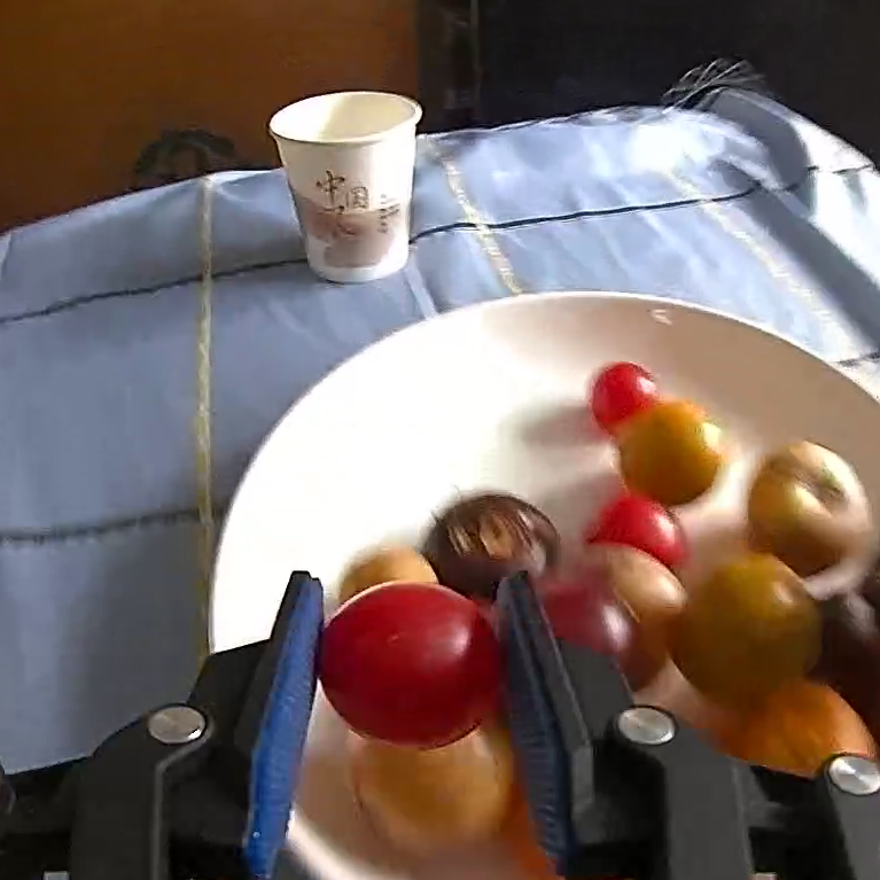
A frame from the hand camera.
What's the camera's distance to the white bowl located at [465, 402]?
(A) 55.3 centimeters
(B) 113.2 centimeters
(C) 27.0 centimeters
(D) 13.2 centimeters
C
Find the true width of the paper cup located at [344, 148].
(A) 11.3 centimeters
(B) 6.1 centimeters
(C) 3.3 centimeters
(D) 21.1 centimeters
B
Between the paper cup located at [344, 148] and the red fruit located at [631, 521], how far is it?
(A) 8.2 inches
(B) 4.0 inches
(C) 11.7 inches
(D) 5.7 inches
A
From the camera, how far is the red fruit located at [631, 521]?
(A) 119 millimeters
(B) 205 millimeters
B
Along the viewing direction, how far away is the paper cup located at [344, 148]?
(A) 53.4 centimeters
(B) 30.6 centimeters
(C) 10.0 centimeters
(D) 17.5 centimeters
B
